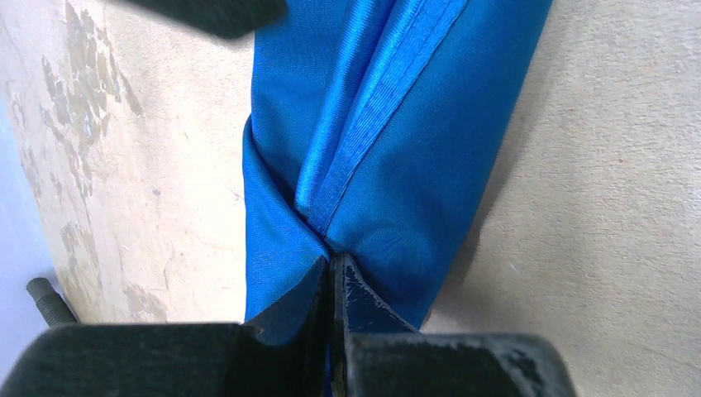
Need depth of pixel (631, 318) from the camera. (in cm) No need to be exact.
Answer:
10 centimetres
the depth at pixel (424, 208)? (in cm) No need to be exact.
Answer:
11 centimetres
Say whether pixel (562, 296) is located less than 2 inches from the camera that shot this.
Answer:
no
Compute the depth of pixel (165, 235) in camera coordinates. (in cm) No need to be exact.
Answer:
25 centimetres
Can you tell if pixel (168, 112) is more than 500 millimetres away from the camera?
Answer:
no
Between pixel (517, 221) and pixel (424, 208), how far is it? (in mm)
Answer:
29 millimetres
